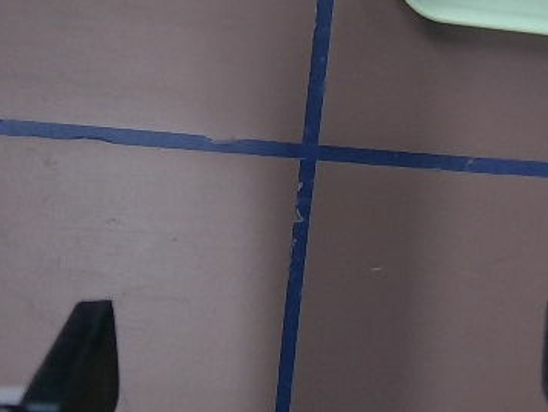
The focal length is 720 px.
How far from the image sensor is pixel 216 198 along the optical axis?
0.446 meters

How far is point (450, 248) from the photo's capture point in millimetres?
459

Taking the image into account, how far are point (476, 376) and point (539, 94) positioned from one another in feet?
0.626

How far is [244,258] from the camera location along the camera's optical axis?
0.458 metres

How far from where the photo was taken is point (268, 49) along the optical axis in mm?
418

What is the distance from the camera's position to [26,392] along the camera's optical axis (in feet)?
0.374

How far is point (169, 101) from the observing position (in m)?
0.427

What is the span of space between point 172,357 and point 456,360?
0.614 ft

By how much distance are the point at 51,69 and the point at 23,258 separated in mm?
122

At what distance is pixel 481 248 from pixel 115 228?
0.759 feet

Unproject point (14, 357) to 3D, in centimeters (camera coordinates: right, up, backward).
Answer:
(-16.9, -9.8, -47.8)

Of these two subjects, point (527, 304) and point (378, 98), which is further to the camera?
point (527, 304)

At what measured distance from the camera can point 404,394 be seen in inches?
19.29

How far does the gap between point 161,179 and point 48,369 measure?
32.8 cm

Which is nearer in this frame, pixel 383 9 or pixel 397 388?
pixel 383 9

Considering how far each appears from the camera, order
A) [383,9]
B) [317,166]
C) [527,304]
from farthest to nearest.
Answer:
1. [527,304]
2. [317,166]
3. [383,9]

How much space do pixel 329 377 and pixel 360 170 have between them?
14.2 cm

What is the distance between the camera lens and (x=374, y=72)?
423 millimetres

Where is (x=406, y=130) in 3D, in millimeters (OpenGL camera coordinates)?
(81, 46, -435)

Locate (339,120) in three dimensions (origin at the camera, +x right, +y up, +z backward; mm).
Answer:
(39, 52, -432)

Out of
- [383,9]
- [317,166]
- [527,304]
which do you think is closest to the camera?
[383,9]

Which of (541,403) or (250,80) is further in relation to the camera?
(541,403)

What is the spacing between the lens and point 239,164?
1.442 ft
